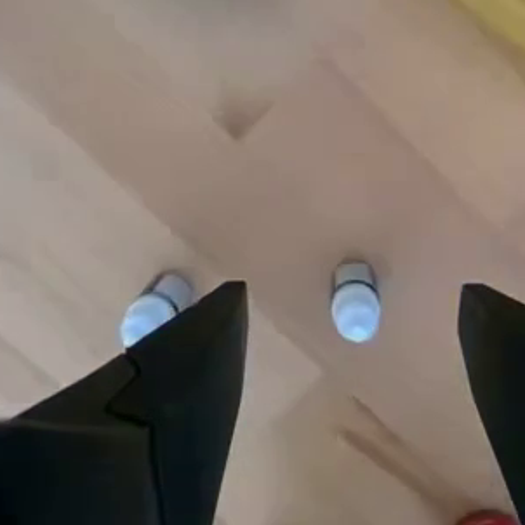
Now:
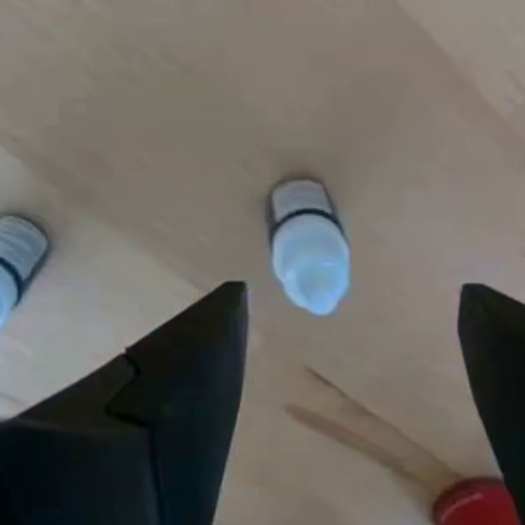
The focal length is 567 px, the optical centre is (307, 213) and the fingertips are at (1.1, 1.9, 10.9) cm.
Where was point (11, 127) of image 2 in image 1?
[177, 217]
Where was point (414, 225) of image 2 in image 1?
[432, 297]
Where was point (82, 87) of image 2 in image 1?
[223, 196]
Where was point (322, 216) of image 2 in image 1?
[365, 285]
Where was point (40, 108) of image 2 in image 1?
[197, 207]
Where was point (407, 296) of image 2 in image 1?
[428, 349]
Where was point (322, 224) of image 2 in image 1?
[364, 290]
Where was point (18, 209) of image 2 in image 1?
[177, 269]
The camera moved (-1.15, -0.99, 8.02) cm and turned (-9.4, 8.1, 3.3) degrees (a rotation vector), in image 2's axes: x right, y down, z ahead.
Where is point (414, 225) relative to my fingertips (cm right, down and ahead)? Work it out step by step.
Match in image 1: (432, 297)
Lens distortion: small
Without the rotation = (432, 297) rotated by (9.4, -8.1, -3.3) degrees = (351, 198)
Disparity in x = 351 − 414 = -63 px
Pixels from centre = 351 − 307 = 44 px
Depth = (focal length × move right − pixels from centre × move ahead) ÷ disparity = (567 × (-1.15) − 44 × 8.02) ÷ (-63) = (-652.05 − 352.88) ÷ (-63) = -1004.93 ÷ (-63) = 16.0 cm
Right of the camera = (x − centre x) × depth ÷ focal length = (414 − 307) × 16.0 ÷ 567 = 3.0 cm
Down from the camera = (y − centre y) × depth ÷ focal length = (225 − 213) × 16.0 ÷ 567 = 0.3 cm
From the fingertips = (right, down, depth) − fingertips = (3.0, 0.3, 16.0) − (1.1, 1.9, 10.9) = (1.9, -1.6, 5.1) cm
Is that point where the fingertips would close? no
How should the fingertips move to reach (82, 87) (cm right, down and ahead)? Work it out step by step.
Match in image 1: (223, 196)
Lens distortion: small
Without the rotation = (223, 196) rotated by (9.4, -8.1, -3.3) degrees = (133, 107)
Disparity in x = 133 − 82 = 51 px
Pixels from centre = 133 − 307 = -174 px
Depth = (focal length × move right − pixels from centre × move ahead) ÷ disparity = (567 × (-1.15) − (-174) × 8.02) ÷ 51 = (-652.05 − (-1395.48)) ÷ 51 = 743.43 ÷ 51 = 14.6 cm
Right of the camera = (x − centre x) × depth ÷ focal length = (82 − 307) × 14.6 ÷ 567 = -5.8 cm
Down from the camera = (y − centre y) × depth ÷ focal length = (87 − 213) × 14.6 ÷ 567 = -3.2 cm
From the fingertips = (right, down, depth) − fingertips = (-5.8, -3.2, 14.6) − (1.1, 1.9, 10.9) = (-6.9, -5.1, 3.7) cm
Is that point where the fingertips would close? no
